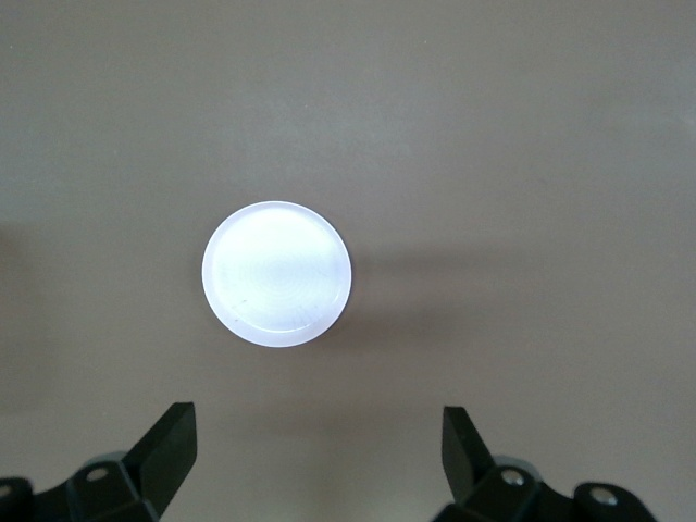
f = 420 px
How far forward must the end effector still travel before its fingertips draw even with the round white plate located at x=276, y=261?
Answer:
14.7 in.
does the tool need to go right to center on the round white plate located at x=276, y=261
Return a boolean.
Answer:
False
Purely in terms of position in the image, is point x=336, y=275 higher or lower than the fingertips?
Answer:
Higher.
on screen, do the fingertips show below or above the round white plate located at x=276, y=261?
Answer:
Below.
